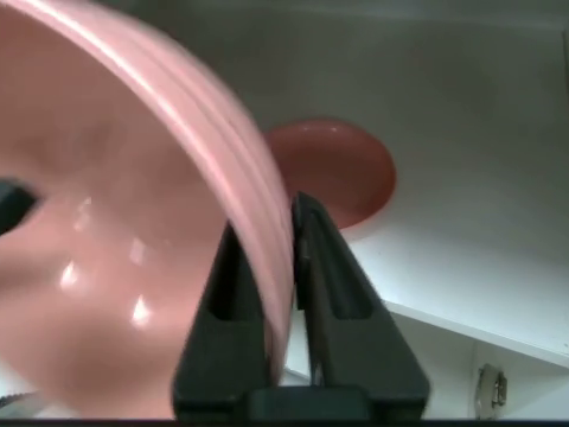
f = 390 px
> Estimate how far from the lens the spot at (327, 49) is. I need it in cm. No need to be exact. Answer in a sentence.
I'd say 52 cm.
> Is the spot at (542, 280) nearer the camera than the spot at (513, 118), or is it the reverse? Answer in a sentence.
The spot at (542, 280) is in front.
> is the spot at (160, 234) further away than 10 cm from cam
Yep.
